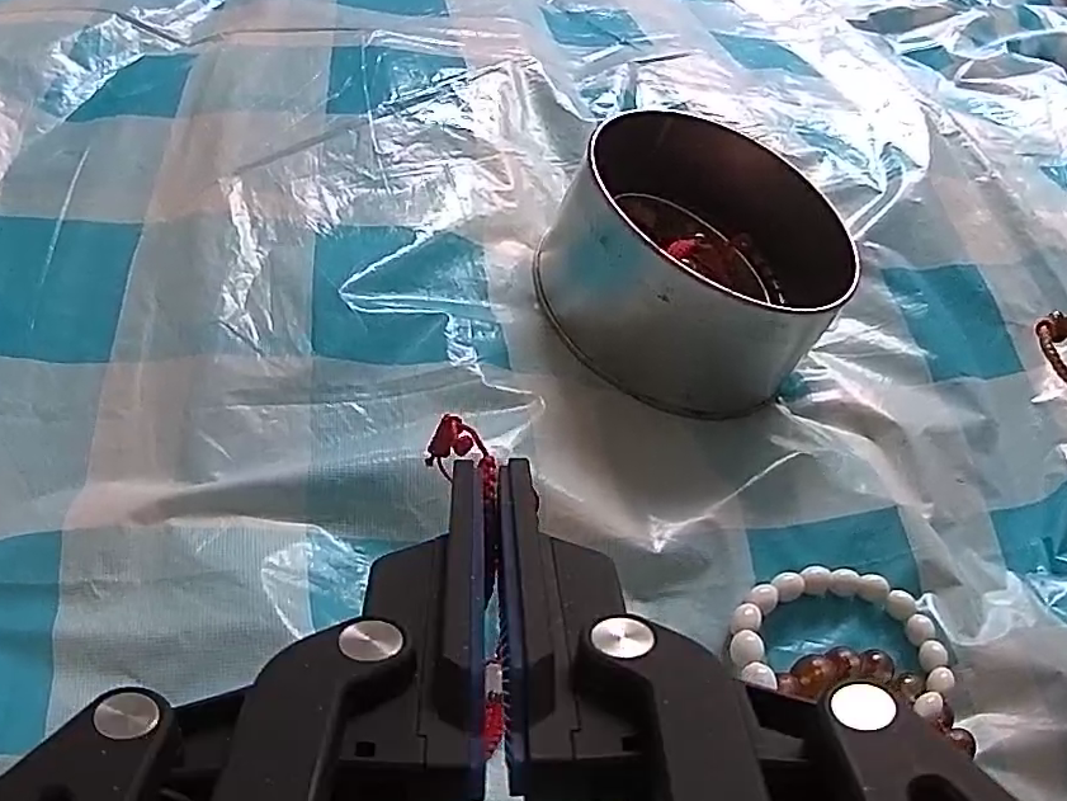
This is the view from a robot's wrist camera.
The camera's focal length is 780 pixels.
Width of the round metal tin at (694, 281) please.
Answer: 3 inches
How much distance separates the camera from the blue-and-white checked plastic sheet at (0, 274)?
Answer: 8 inches
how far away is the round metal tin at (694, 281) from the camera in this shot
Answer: 8 inches
